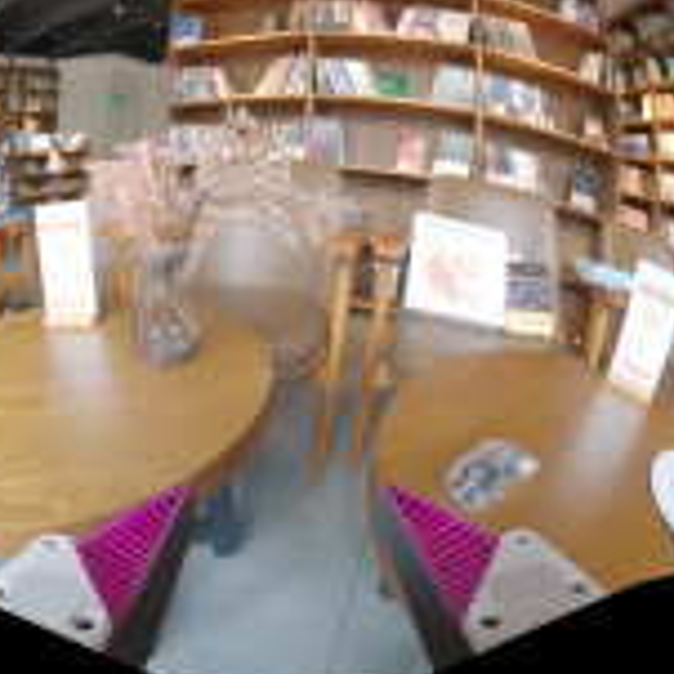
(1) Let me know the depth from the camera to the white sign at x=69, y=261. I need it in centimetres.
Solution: 54.2 cm
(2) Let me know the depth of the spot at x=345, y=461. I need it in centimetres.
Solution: 118.9 cm
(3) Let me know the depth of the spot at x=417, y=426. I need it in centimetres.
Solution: 43.0 cm
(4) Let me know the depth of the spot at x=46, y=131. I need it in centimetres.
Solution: 378.7 cm
